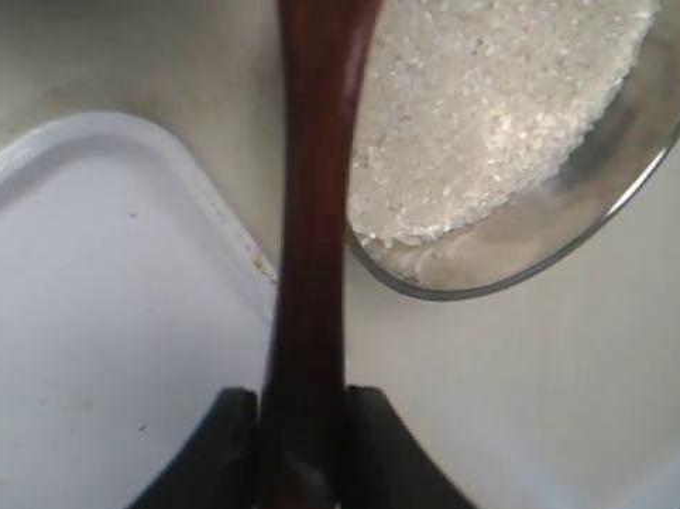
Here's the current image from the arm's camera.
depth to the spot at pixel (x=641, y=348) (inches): 19.0
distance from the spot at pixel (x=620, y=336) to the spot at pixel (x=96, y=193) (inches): 14.3
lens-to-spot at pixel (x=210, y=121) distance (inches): 8.1
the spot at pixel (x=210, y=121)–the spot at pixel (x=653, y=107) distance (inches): 5.5
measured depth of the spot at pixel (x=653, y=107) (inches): 8.9
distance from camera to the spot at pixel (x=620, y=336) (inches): 17.9
